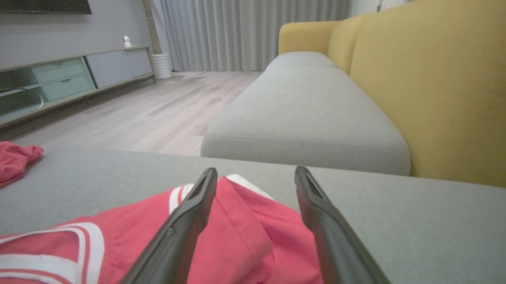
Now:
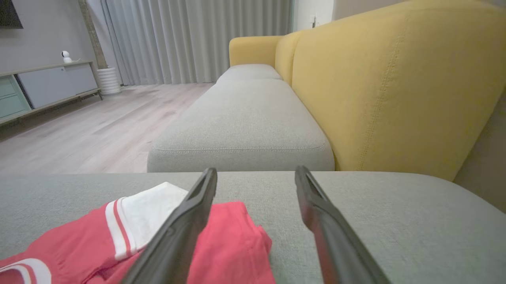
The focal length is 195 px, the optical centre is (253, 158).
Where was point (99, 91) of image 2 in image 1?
[153, 76]
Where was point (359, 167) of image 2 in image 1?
[447, 176]
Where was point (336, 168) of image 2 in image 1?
[411, 172]
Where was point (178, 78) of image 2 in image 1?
[225, 66]
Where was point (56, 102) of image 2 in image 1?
[117, 84]
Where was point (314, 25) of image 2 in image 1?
[379, 8]
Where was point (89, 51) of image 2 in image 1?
[146, 37]
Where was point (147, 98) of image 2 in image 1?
[195, 84]
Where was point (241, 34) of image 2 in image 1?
[292, 20]
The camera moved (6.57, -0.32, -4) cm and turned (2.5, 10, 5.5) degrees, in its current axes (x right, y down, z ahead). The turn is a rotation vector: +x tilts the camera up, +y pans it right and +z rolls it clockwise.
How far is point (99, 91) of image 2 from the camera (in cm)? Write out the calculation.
In image 1: (153, 76)
Lens distortion: small
Without the rotation = (153, 76) rotated by (-2.5, -10, -5.5) degrees = (99, 89)
Disparity in y = 89 − 91 = -2 px, too small to triangulate
Depth by eye ≈ 256.4 cm
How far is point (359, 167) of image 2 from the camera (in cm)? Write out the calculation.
In image 1: (447, 176)
Lens distortion: too large to triangulate
Depth by eye ≈ 51.3 cm
